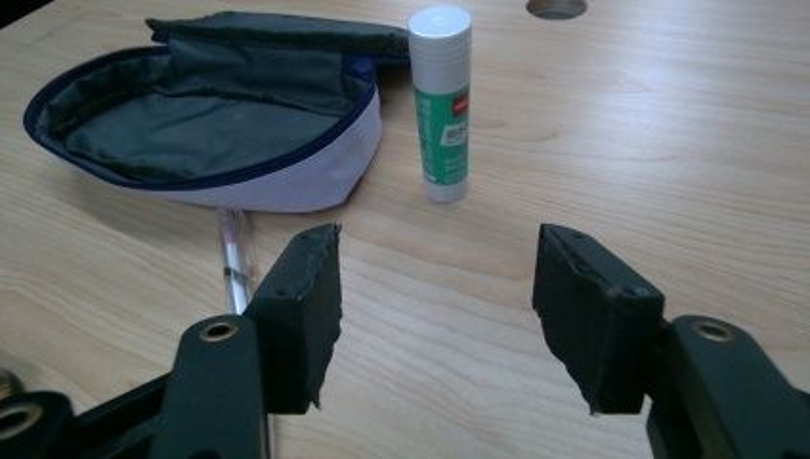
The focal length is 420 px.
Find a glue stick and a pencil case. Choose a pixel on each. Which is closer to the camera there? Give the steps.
Glue stick: pixel (440, 25), depth ≈ 16.0 cm
Pencil case: pixel (224, 119), depth ≈ 28.6 cm
Depths: 16.0 < 28.6
Closer to the camera: glue stick
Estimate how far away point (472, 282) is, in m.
0.200
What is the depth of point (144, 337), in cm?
20.2
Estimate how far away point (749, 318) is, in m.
0.175
